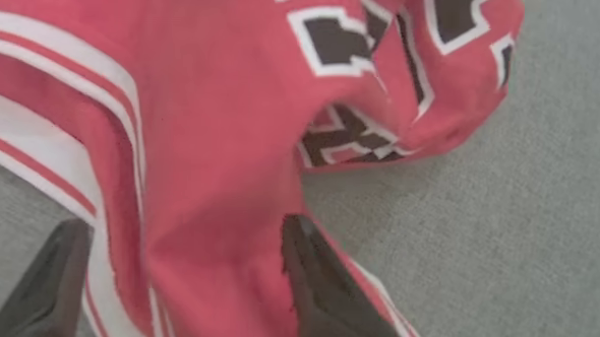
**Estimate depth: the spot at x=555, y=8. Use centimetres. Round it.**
It's roughly 28 cm from the lens.

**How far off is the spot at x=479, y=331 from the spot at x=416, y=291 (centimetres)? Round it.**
It's about 3 cm.

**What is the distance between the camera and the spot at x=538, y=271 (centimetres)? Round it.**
22 cm from the camera.

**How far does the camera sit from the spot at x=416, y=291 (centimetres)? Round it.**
Around 20 cm.

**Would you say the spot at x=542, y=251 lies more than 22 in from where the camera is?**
No.

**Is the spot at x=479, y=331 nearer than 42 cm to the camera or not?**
Yes.

